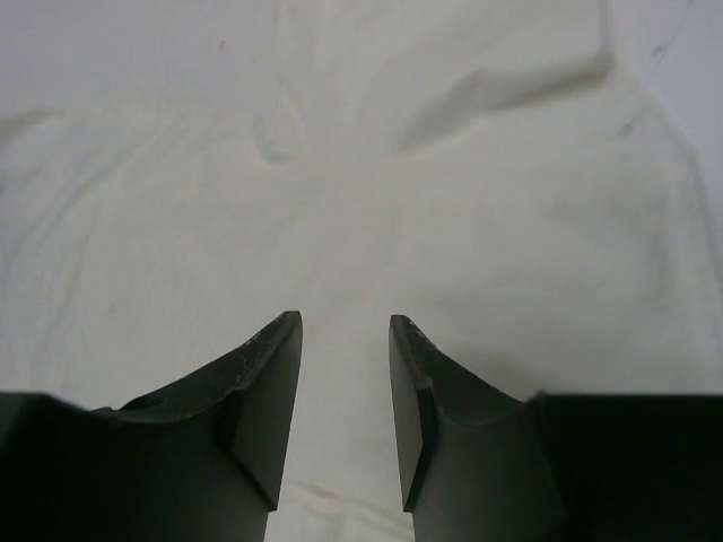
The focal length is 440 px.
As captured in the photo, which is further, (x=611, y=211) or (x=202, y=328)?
(x=202, y=328)

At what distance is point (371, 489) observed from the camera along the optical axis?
257mm

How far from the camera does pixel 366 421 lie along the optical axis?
25.9 centimetres

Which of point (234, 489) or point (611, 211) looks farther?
point (611, 211)

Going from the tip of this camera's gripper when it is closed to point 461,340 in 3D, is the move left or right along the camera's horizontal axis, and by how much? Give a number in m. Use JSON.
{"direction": "right", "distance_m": 0.059}

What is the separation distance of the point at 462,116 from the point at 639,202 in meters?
0.10

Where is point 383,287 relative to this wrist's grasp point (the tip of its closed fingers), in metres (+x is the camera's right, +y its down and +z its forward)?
(0.019, -0.011, 0.106)

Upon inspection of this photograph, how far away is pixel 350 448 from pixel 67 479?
0.791ft

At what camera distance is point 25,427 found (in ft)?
0.11

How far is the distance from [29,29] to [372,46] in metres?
0.38

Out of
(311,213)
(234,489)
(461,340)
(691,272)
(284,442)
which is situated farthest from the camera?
(311,213)

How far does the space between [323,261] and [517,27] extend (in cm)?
16.4

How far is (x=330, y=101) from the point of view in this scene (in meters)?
0.27

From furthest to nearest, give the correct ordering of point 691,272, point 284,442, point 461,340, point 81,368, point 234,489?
point 81,368, point 461,340, point 691,272, point 284,442, point 234,489

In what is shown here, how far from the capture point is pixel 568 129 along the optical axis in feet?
0.70

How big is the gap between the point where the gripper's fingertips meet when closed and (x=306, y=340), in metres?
0.13

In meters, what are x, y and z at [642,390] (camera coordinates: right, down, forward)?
(0.127, 0.051, 0.199)

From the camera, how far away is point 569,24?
0.21 meters

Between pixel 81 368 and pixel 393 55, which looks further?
pixel 81 368

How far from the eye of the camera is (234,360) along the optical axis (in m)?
0.10

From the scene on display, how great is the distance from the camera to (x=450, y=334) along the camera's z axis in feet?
0.78

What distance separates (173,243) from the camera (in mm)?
332

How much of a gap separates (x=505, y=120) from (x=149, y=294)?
11.13 inches

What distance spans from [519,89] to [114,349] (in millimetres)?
351

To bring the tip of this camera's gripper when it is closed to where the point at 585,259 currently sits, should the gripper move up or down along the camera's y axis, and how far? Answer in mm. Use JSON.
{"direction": "up", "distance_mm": 25}

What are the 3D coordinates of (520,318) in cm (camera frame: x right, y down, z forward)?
(8.0, 2.1, 22.2)

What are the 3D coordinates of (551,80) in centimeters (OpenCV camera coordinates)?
(9.4, -9.7, 21.6)
